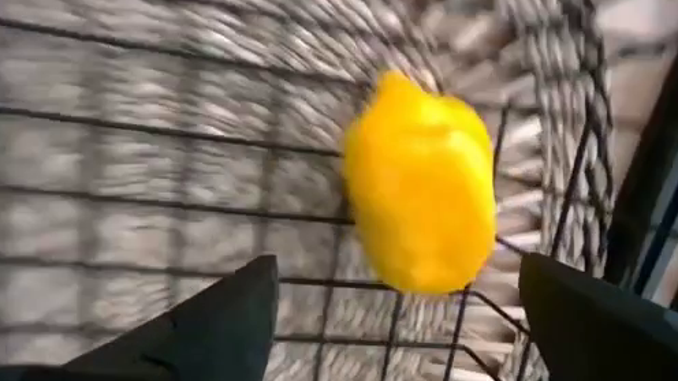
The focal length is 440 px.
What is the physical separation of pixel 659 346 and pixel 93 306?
17.6 cm

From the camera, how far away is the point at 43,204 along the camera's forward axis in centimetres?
15.8

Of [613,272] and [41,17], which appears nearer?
[41,17]

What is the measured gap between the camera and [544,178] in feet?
0.601

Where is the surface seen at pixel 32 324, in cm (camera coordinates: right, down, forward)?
(-11.3, 4.9, 16.6)

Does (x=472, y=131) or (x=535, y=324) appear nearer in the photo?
(x=535, y=324)

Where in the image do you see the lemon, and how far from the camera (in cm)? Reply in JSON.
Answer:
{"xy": [423, 201], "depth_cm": 12.6}

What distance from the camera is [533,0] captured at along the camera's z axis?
166 mm

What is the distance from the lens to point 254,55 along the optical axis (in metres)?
0.158

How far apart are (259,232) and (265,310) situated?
0.270 feet

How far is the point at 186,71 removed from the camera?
0.512 feet

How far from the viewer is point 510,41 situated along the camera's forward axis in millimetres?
169

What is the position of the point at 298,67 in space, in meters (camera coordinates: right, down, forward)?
(-0.014, -0.045, 0.162)

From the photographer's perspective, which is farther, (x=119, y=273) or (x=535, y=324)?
(x=119, y=273)

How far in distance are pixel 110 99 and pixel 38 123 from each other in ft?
0.080

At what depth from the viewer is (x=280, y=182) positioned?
0.170 m

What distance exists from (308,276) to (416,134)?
0.270 ft

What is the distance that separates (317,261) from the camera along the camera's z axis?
0.179 meters
